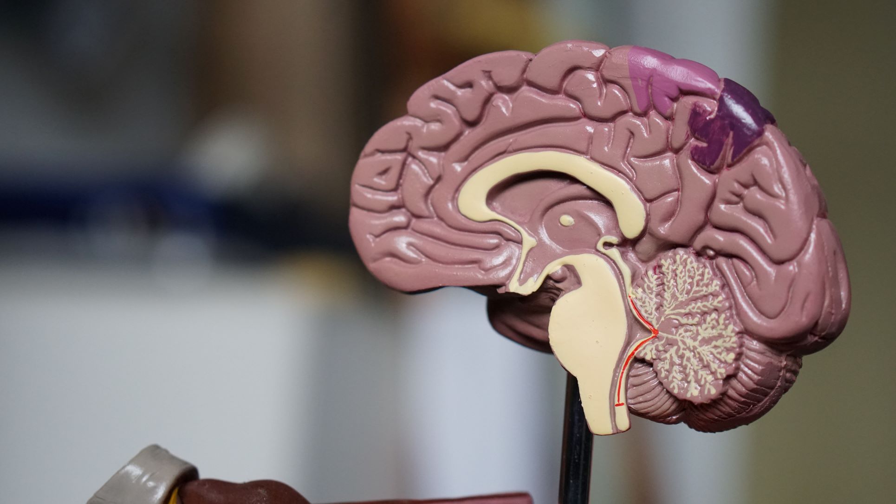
The longest measurement of the anatomical brain model seen at (x=611, y=227) is around 14.3cm.
